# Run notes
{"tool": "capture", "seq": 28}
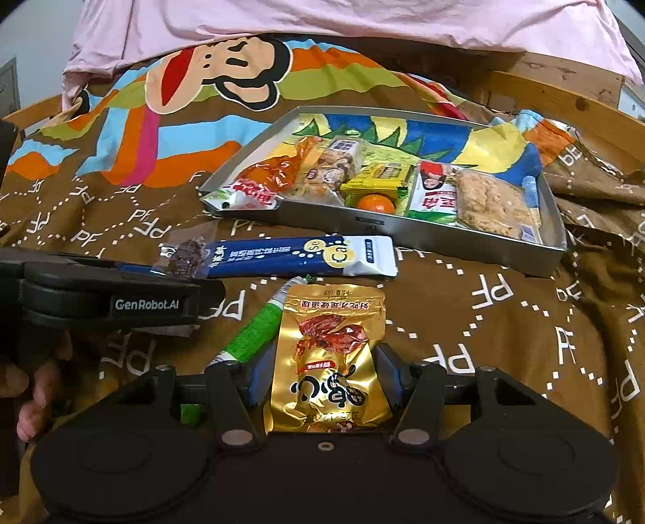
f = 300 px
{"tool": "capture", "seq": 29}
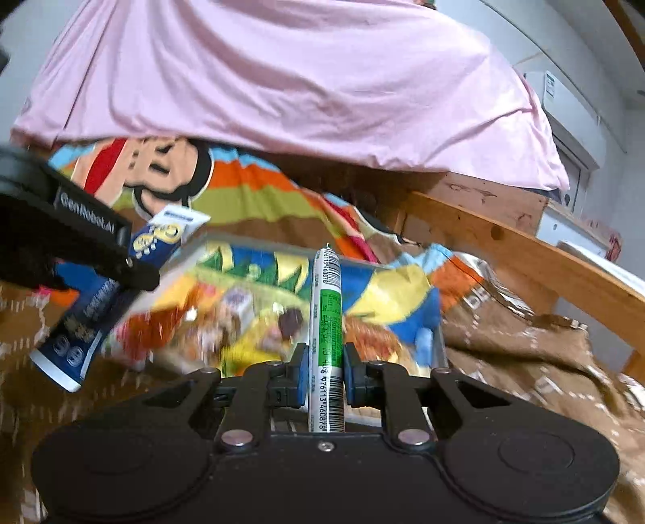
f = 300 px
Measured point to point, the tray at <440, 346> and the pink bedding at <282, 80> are 60.3 cm apart.
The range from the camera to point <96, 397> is 19.3 cm.
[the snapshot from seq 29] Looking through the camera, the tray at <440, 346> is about 28.9 cm away.
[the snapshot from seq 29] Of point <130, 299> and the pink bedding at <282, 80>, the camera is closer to point <130, 299>.
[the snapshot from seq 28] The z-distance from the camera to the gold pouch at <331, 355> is 13.2 cm.
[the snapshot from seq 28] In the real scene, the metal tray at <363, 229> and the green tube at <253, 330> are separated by 12.3 cm, point to point.
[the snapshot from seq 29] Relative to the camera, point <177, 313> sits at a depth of 27.7 cm.
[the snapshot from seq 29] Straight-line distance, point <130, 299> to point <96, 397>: 12.3 cm.
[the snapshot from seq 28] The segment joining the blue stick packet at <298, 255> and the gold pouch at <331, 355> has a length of 10.4 cm.
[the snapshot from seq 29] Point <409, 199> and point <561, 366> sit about 54.6 cm from each other.
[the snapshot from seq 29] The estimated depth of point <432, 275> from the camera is 41.1 cm.
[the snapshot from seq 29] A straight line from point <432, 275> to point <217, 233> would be 33.8 cm long.
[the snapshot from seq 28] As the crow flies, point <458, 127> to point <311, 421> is 41.8 cm.
